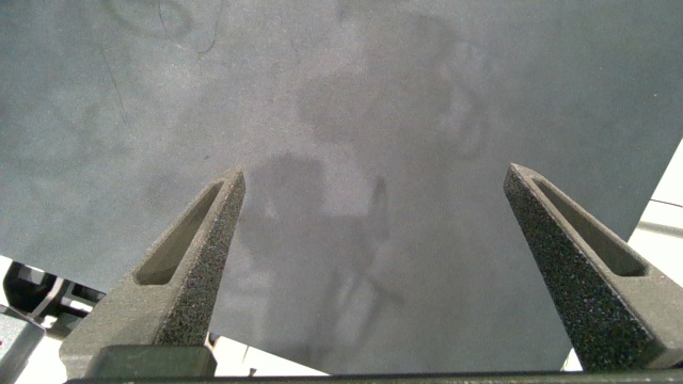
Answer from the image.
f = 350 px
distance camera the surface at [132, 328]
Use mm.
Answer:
66mm
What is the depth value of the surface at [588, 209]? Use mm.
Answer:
344mm
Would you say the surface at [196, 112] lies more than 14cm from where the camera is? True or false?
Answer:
true
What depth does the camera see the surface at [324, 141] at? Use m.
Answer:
0.298m
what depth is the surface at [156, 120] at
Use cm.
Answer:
27.6cm
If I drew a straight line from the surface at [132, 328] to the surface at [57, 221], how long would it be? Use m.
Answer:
0.282m
